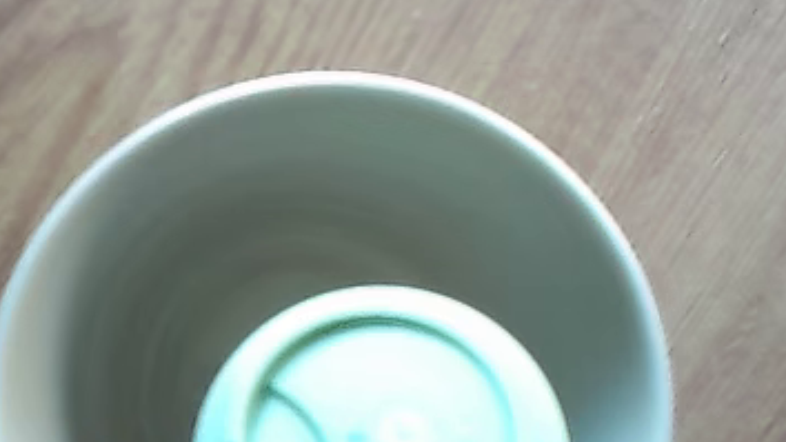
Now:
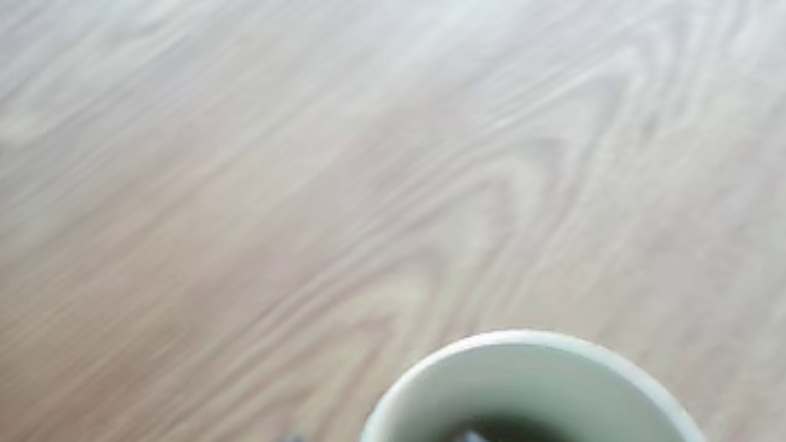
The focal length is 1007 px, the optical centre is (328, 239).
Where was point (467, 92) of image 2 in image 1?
out of view
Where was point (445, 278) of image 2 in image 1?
out of view
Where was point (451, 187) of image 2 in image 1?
out of view
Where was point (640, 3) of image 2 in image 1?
out of view
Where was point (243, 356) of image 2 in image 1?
out of view
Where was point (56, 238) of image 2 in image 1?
out of view
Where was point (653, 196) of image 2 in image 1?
out of view
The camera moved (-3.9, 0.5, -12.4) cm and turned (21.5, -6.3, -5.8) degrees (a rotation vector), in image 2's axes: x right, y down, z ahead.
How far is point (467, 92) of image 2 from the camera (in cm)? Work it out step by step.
Match in image 1: out of view, so can't triangulate
Depth by eye ≈ 37.6 cm
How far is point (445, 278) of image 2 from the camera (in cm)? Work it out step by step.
Match in image 1: out of view, so can't triangulate
Depth by eye ≈ 34.0 cm
